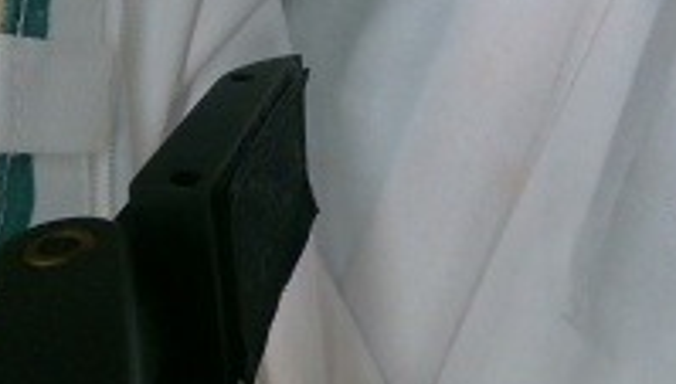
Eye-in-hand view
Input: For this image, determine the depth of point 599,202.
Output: 19.7 centimetres
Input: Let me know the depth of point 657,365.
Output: 18.2 centimetres
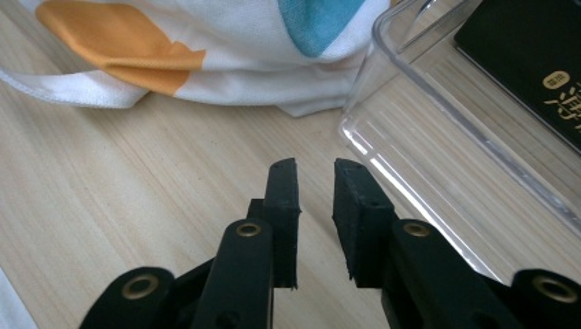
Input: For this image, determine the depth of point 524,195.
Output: 16.4 centimetres
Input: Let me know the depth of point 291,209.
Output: 7.5 centimetres
